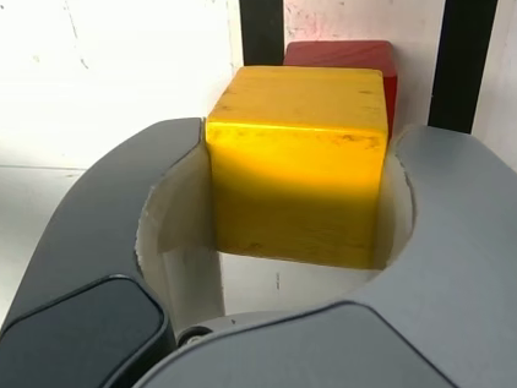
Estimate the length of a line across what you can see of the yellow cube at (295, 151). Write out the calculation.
True size ~ 5.3 cm
Opposite edges: (291, 259), (299, 66)
Size in the image = sqrt((299 - 291)**2 + (259 - 66)**2) = 193 px
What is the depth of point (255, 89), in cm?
12.3
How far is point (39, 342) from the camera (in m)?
0.067
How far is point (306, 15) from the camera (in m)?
0.195
